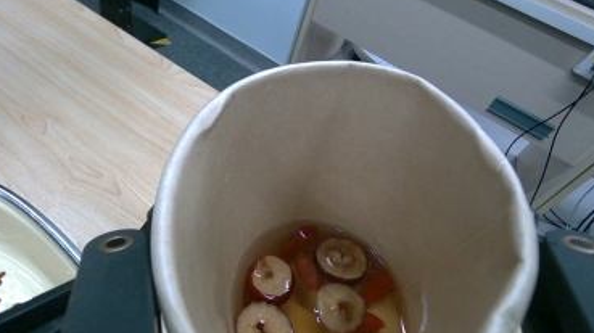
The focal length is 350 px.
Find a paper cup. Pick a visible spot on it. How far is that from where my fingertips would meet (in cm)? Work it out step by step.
Where the fingertips would meet: at (323, 173), depth ≈ 11.2 cm
Paper cup: at (342, 153), depth ≈ 12.0 cm
Ahead = object depth - fingertip depth = 12.0 - 11.2 = 0.8 cm
Right of the fingertips ≈ 0.7 cm
Down from the fingertips ≈ -0.6 cm
Straight-line distance = √(ahead² + right² + down²) = √(0.8² + 0.7² + (-0.6)²) = 1.2 cm
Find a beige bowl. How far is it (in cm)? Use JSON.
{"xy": [5, 227], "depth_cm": 13.9}
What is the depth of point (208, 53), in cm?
161.2
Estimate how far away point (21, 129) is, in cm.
31.7
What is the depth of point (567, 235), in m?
0.07
